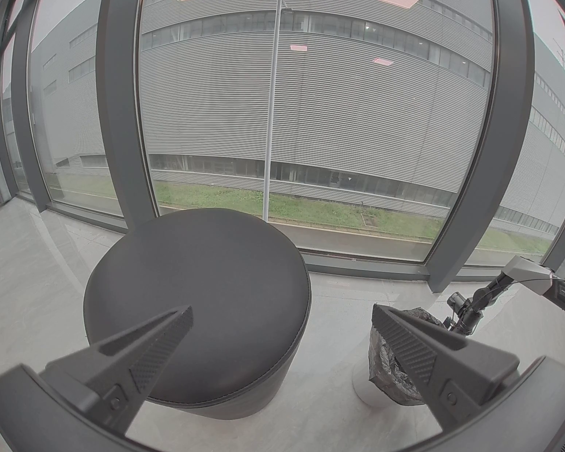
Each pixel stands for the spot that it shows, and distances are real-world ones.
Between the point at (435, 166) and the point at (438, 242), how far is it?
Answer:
14.5 in
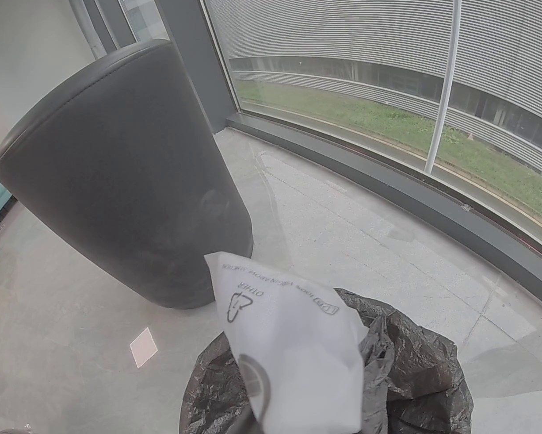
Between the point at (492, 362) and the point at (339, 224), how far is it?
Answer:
17.1 in
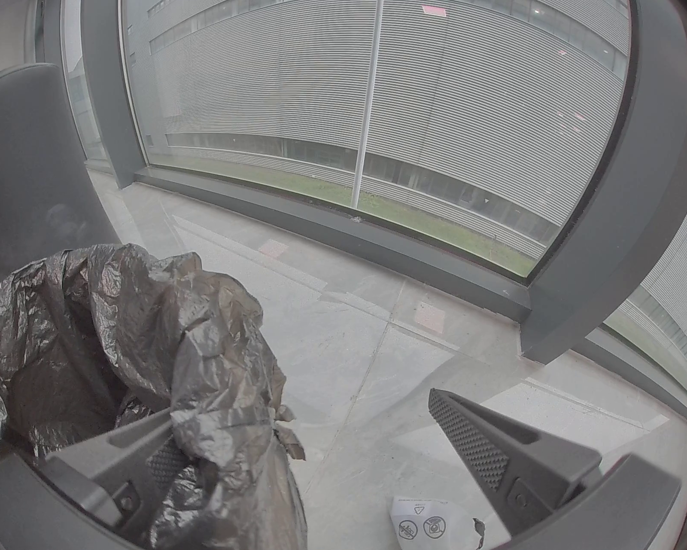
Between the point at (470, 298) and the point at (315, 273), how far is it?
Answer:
12.2 in
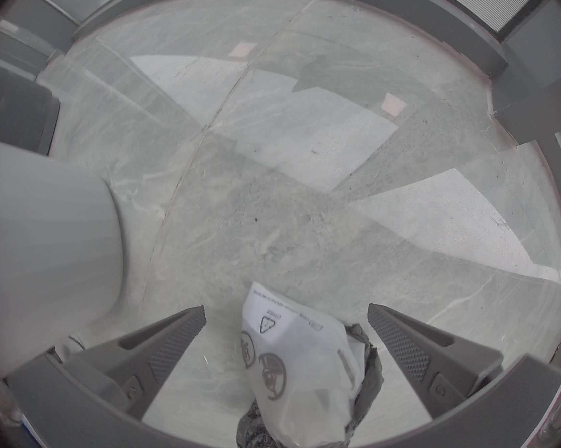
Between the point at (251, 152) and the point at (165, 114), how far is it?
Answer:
4.3 in
